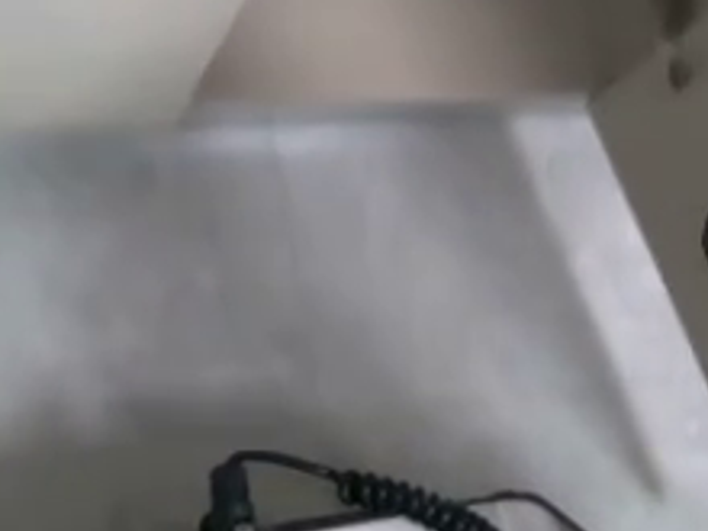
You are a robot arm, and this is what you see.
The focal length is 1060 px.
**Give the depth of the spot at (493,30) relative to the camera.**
Approximately 34.1 inches

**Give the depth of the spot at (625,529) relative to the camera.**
Approximately 38.0 inches

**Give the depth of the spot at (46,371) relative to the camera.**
Approximately 31.4 inches

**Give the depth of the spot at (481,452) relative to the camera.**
Approximately 36.7 inches

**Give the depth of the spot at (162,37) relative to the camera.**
Approximately 25.0 inches

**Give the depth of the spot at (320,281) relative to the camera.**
Approximately 35.7 inches

